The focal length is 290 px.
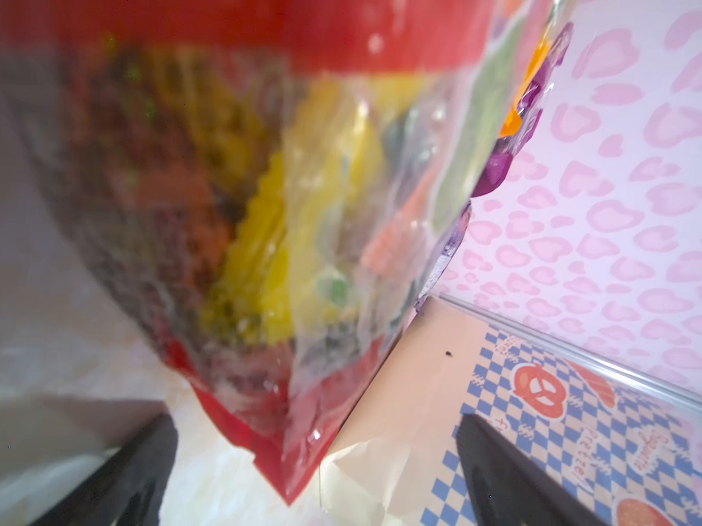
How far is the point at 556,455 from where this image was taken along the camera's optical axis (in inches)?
11.17

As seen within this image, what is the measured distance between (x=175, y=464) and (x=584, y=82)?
62.6cm

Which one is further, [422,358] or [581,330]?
[581,330]

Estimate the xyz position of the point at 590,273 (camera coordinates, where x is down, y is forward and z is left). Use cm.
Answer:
(2.0, 69.4, -49.8)

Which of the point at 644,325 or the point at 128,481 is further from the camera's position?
the point at 644,325

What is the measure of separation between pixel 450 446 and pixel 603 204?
0.527 meters

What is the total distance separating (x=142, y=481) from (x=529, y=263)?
82.1 centimetres

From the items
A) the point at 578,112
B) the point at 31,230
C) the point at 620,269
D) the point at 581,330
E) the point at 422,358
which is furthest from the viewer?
the point at 581,330

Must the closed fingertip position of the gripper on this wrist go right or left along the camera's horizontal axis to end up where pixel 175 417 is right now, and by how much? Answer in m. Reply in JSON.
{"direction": "left", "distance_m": 0.045}

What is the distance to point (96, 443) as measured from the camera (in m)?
0.068

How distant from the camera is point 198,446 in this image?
108 mm

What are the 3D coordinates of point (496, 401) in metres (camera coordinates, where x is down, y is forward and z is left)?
(0.128, 0.311, -0.139)

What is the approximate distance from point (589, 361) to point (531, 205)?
474 mm

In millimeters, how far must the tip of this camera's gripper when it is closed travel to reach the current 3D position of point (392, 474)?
224

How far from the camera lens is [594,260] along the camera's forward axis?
0.667 meters

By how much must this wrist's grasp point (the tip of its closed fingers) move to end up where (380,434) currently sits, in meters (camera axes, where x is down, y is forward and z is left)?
(0.105, 0.198, -0.039)

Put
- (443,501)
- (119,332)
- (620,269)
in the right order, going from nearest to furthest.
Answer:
(119,332)
(443,501)
(620,269)

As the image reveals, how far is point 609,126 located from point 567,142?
1.96 inches

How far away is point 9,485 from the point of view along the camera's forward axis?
53 millimetres

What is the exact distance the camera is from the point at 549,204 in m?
0.626

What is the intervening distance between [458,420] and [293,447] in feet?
0.884

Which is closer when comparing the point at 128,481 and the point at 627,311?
the point at 128,481

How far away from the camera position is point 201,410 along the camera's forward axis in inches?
4.03

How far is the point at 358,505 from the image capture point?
11.26 inches

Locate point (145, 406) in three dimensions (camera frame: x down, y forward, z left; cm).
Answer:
(3.9, 7.9, 6.0)

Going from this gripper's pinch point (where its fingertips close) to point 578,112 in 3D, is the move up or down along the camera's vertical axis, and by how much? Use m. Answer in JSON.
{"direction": "up", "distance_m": 0.266}

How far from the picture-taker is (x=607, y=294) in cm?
71.4
